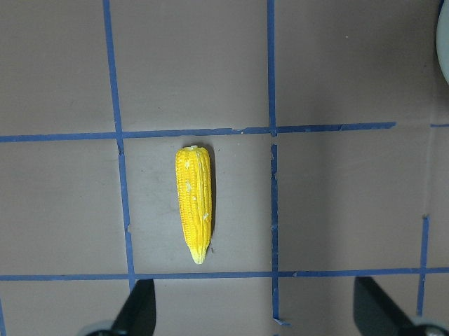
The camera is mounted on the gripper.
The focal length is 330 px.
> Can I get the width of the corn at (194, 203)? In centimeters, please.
5.0
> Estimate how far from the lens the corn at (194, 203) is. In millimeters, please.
473
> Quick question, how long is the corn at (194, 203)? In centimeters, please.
18.5
